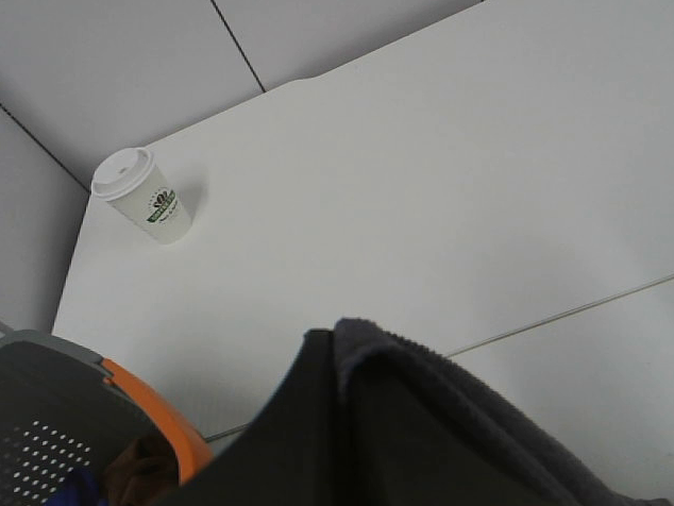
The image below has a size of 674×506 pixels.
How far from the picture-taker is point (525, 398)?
1.410 ft

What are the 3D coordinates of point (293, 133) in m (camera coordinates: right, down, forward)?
(-0.067, -0.185, 0.803)

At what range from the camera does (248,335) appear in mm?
582

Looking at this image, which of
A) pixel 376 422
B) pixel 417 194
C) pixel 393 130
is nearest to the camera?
pixel 376 422

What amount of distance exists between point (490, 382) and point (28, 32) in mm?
827

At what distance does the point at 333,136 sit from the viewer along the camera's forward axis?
75.9 centimetres

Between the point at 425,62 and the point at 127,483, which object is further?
the point at 425,62

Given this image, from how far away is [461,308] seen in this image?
502 mm

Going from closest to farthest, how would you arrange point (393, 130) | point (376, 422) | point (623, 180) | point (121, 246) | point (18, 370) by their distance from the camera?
point (376, 422)
point (18, 370)
point (623, 180)
point (393, 130)
point (121, 246)

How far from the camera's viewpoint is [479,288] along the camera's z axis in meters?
0.508

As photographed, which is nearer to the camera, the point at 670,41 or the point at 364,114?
the point at 670,41

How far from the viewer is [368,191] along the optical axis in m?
0.655

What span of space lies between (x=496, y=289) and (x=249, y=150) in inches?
18.65

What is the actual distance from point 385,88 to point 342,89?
0.257ft

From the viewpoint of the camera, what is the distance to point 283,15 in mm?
847

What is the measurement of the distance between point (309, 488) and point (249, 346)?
52.2 centimetres

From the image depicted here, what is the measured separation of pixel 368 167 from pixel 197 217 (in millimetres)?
262

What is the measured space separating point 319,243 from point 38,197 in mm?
525

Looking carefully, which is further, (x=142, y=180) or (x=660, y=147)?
(x=142, y=180)

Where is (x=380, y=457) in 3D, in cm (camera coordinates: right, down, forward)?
(0.6, 2.7, 7.1)

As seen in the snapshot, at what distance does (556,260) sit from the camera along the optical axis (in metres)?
0.495

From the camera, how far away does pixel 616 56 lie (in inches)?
25.18

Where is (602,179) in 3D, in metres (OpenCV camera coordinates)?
(0.268, -0.075, 0.534)
